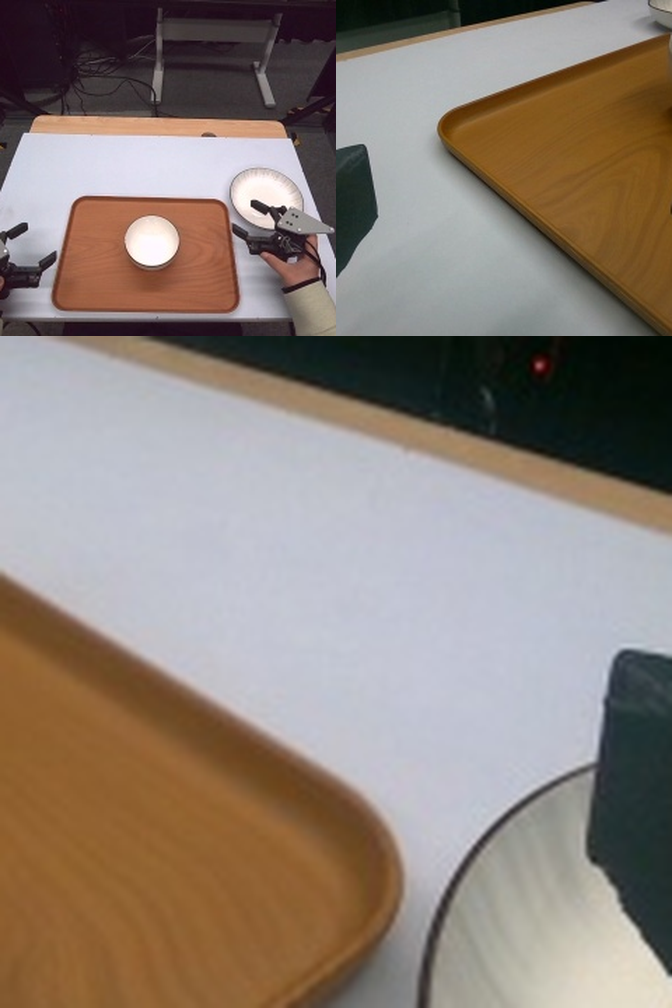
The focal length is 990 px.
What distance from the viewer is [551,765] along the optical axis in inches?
10.16

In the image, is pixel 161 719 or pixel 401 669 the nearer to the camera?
pixel 161 719

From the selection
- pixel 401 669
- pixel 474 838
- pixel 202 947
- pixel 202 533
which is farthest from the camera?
pixel 202 533

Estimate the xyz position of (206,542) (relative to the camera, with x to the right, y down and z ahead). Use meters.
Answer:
(-0.046, -0.046, 0.344)

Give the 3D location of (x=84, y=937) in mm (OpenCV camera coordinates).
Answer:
(-47, 50, 180)

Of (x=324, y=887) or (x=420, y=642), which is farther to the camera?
(x=420, y=642)

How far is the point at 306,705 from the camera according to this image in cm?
26.6

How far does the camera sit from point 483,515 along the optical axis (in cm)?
39.2

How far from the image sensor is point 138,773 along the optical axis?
0.225 metres

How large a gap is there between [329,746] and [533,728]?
0.057 m

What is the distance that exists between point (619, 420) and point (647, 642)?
1.696 meters

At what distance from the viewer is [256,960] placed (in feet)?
0.601

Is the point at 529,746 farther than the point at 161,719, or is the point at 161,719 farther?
the point at 529,746

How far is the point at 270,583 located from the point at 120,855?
143 millimetres

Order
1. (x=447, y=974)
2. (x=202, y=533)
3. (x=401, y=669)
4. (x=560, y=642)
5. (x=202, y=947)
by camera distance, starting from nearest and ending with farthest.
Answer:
(x=447, y=974) → (x=202, y=947) → (x=401, y=669) → (x=560, y=642) → (x=202, y=533)

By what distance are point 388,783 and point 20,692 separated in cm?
9.5

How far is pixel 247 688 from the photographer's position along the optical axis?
0.882 ft

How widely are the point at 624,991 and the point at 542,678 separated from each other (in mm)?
122

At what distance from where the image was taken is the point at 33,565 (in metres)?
0.316

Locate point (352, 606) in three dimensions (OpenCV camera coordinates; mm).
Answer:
(4, -21, 317)

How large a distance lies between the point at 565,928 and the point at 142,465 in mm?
282

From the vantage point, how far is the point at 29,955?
174 millimetres

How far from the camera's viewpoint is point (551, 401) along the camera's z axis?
81.77 inches
